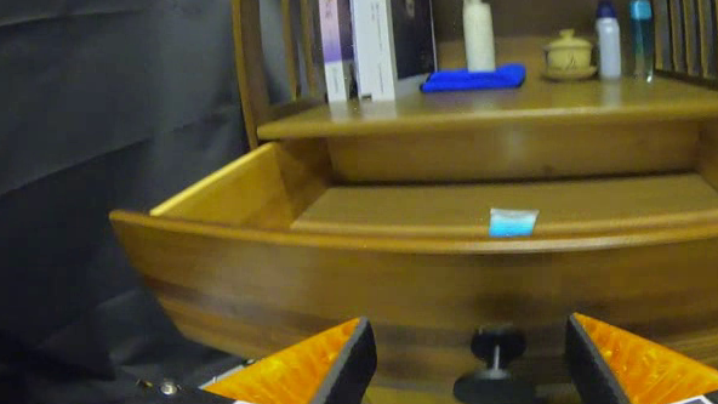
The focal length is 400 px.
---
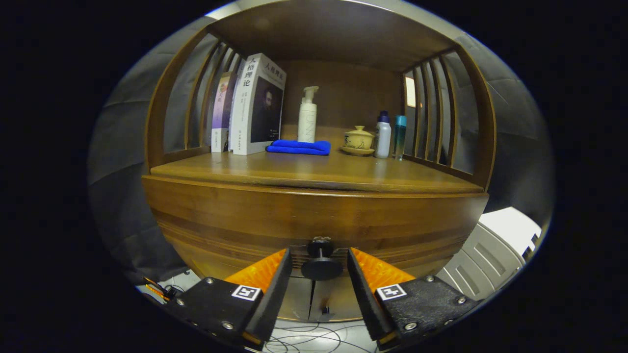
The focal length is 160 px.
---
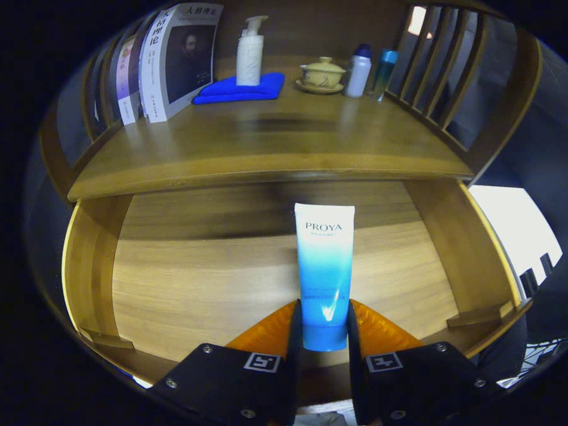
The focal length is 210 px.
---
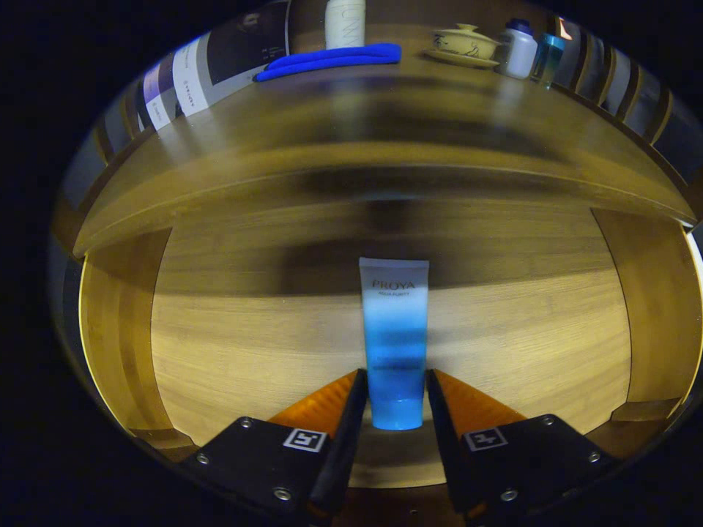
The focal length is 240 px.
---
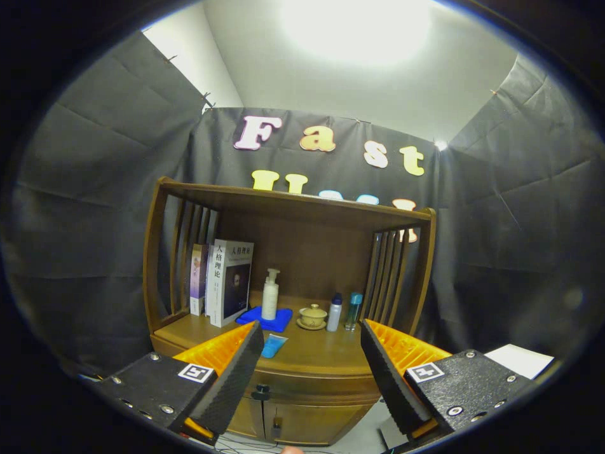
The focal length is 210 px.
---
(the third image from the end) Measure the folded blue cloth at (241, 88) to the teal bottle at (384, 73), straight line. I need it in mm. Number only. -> 260
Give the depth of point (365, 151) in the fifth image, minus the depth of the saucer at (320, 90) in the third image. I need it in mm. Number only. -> 988
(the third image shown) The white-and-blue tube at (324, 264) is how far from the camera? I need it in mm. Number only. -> 117
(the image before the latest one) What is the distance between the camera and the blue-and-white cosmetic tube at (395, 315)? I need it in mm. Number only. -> 140
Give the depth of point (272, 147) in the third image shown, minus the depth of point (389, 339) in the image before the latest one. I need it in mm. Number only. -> 52
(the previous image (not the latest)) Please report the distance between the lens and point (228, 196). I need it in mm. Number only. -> 206
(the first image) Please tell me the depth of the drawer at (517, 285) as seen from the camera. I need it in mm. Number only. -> 157
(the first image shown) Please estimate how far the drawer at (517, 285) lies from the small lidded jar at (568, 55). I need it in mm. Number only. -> 448
